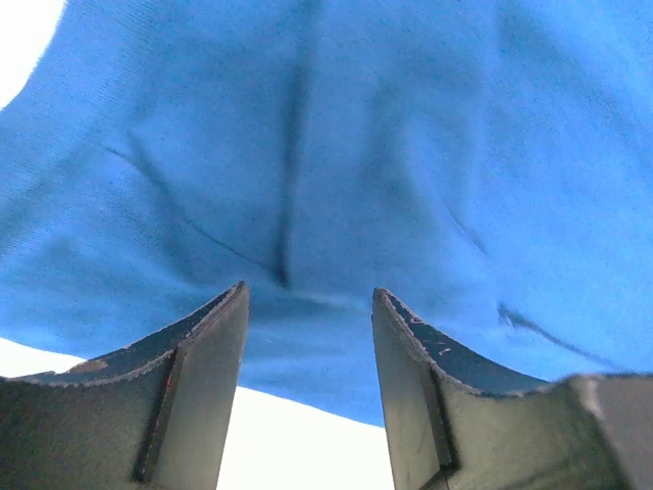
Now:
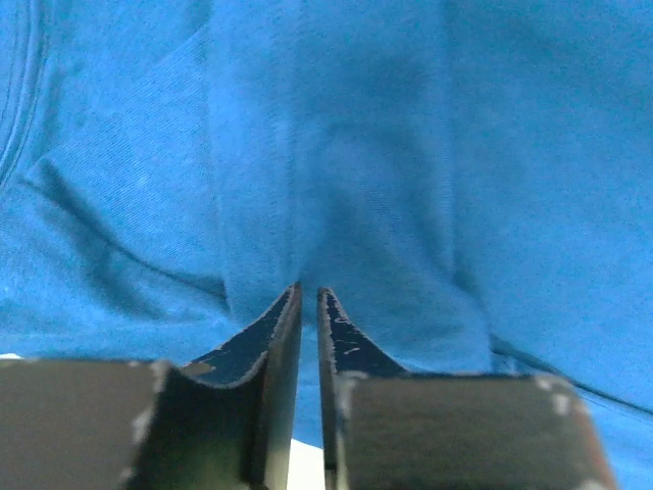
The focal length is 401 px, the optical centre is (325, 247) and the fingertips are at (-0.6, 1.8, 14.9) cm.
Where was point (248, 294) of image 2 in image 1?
[310, 264]
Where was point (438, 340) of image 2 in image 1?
[457, 298]
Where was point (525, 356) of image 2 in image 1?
[516, 311]
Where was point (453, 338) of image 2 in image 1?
[471, 296]
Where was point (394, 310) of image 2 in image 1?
[424, 273]
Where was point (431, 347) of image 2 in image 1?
[450, 305]
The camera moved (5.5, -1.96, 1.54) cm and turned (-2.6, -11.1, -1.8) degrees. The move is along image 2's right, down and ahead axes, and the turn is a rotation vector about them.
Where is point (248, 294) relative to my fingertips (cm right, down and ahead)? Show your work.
Match in image 1: (310, 264)
Lens distortion: small
Without the rotation = (310, 264) rotated by (2.6, 11.1, 1.8) degrees = (388, 247)
Parallax in x = 388 - 248 = 140 px
Pixels from centre = 388 - 325 = 63 px
Depth = (focal length * move right - pixels from centre * move ahead) / parallax = (401 * 5.5 - 63 * 1.54) / 140 = (2205.5 - 97.02) / 140 = 2108.48 / 140 = 15.1 cm
Right of the camera = (x - centre x) * depth / focal length = (248 - 325) * 15.1 / 401 = -2.9 cm
Down from the camera = (y - centre y) * depth / focal length = (294 - 247) * 15.1 / 401 = 1.8 cm
From the fingertips = (right, down, depth) - fingertips = (-2.9, 1.8, 15.1) - (-0.6, 1.8, 14.9) = (-2.3, 0.0, 0.2) cm
If I closed now, would that point be between the fingertips? maybe
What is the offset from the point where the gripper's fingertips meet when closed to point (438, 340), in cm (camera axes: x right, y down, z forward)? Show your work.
Match in image 1: (457, 298)
Lens distortion: small
Without the rotation = (457, 298) rotated by (2.6, 11.1, 1.8) degrees = (548, 289)
Parallax in x = 548 - 438 = 110 px
Pixels from centre = 548 - 325 = 223 px
Depth = (focal length * move right - pixels from centre * move ahead) / parallax = (401 * 5.5 - 223 * 1.54) / 110 = (2205.5 - 343.42) / 110 = 1862.08 / 110 = 16.9 cm
Right of the camera = (x - centre x) * depth / focal length = (438 - 325) * 16.9 / 401 = 4.8 cm
Down from the camera = (y - centre y) * depth / focal length = (340 - 247) * 16.9 / 401 = 3.9 cm
From the fingertips = (right, down, depth) - fingertips = (4.8, 3.9, 16.9) - (-0.6, 1.8, 14.9) = (5.4, 2.1, 2.0) cm
If I closed now, would that point be between the fingertips? no
